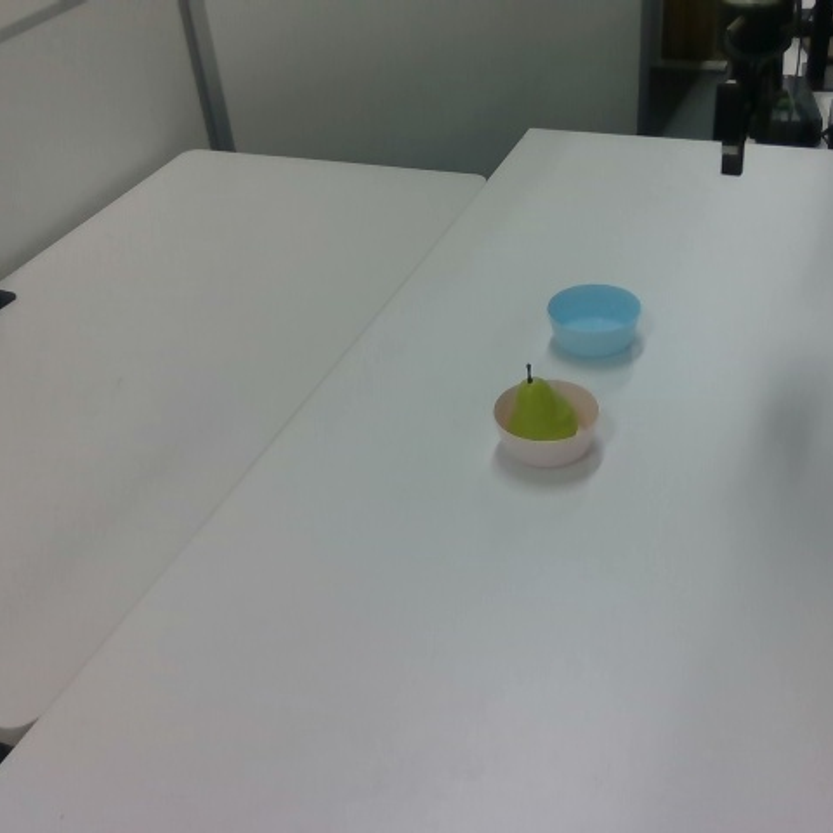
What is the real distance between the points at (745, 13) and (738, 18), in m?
0.02
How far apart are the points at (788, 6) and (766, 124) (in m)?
0.15
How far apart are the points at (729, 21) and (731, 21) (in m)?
0.002
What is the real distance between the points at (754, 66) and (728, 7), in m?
0.06
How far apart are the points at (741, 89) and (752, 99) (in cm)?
4.5
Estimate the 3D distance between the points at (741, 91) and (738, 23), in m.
0.06
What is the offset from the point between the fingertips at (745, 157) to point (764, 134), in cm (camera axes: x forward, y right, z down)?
2.1, 2.6, -3.0
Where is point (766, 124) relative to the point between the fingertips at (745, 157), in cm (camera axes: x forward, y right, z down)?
1.4, 2.6, -3.9
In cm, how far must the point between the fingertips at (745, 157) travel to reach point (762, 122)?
4.9
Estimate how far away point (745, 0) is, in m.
0.99
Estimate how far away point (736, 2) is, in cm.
99.6
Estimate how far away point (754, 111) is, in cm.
105.4
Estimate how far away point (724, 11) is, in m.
1.02
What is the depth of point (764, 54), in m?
1.02
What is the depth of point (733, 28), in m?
1.02
